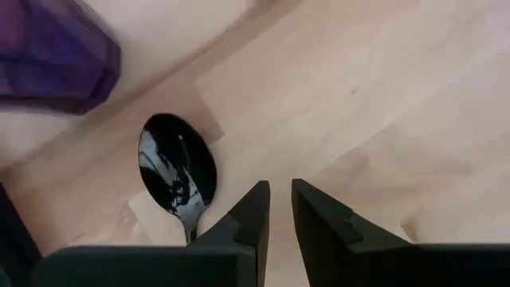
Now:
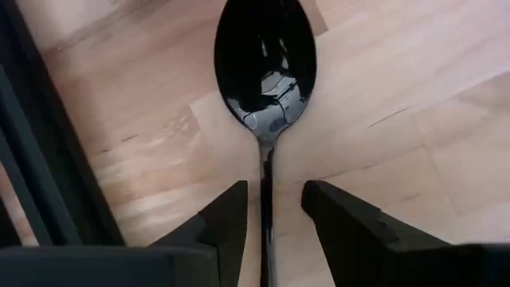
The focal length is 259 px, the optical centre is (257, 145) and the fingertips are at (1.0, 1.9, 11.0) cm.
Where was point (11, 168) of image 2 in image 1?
out of view
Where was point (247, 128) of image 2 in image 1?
[174, 215]
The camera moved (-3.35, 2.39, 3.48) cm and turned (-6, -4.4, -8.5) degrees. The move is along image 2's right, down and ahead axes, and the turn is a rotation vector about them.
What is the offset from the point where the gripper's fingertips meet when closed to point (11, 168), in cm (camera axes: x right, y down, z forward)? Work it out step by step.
In image 1: out of view, so can't triangulate
Depth ≈ 10.9 cm
Right of the camera ≈ -10.5 cm
Down from the camera ≈ 1.0 cm
From the fingertips = (right, down, depth) - fingertips = (-10.5, 1.0, 10.9) - (1.0, 1.9, 11.0) = (-11.5, -0.9, -0.1) cm
Between the fingers? no
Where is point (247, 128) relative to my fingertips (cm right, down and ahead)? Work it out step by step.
In image 1: (174, 215)
Lens distortion: small
Without the rotation = (174, 215) rotated by (6, 4.4, 8.5) degrees = (190, 175)
Shift in x = 190 - 247 = -57 px
Pixels from centre = 190 - 257 = -67 px
Depth = (focal length * move right - pixels from centre * move ahead) / shift = (259 * (-3.35) - (-67) * 3.48) / (-57) = (-867.65 - (-233.16)) / (-57) = -634.49 / (-57) = 11.1 cm
Right of the camera = (x - centre x) * depth / focal length = (247 - 257) * 11.1 / 259 = -0.4 cm
Down from the camera = (y - centre y) * depth / focal length = (128 - 145) * 11.1 / 259 = -0.7 cm
From the fingertips = (right, down, depth) - fingertips = (-0.4, -0.7, 11.1) - (1.0, 1.9, 11.0) = (-1.4, -2.6, 0.1) cm
Between the fingers? no
